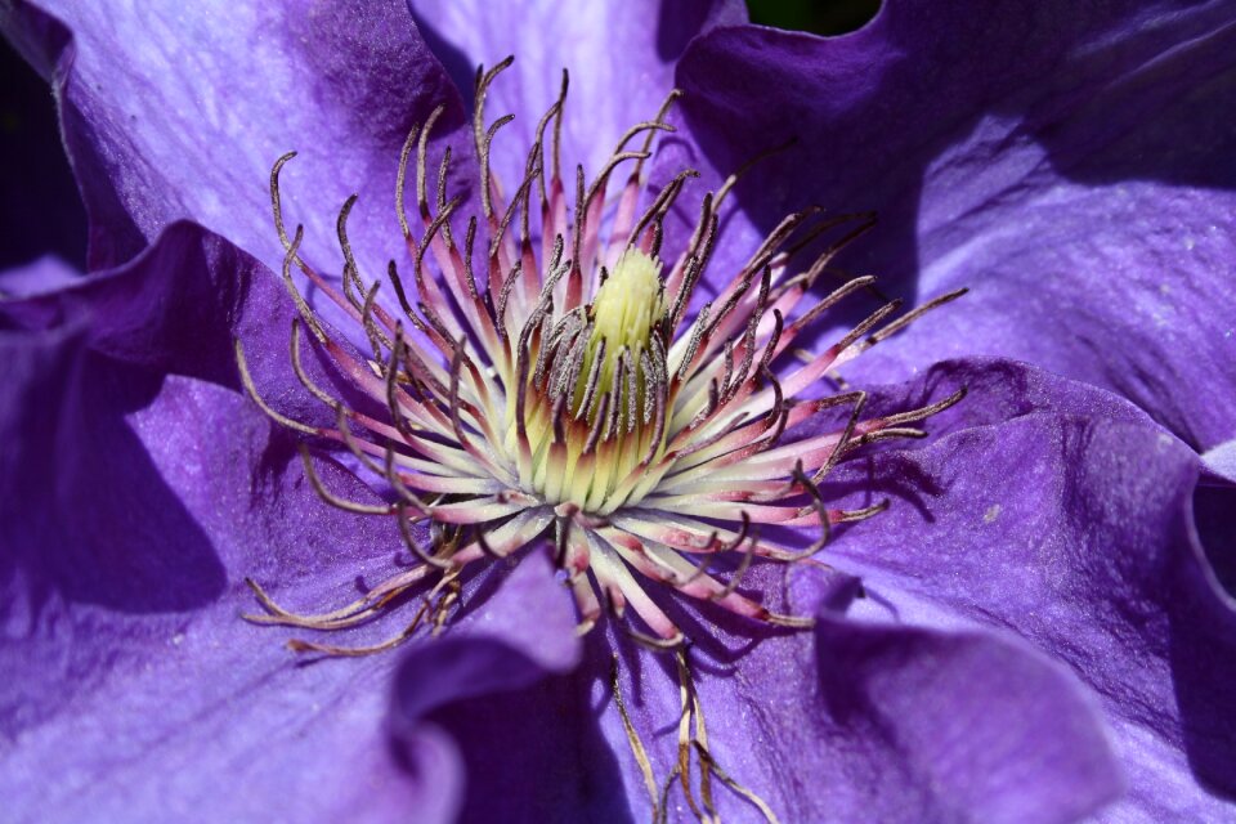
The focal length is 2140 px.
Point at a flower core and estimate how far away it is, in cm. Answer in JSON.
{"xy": [587, 384], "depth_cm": 12.6}
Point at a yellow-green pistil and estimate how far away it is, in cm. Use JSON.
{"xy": [603, 390], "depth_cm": 12.6}
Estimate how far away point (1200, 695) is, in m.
0.11
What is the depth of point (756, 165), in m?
0.14
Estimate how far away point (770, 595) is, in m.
0.12
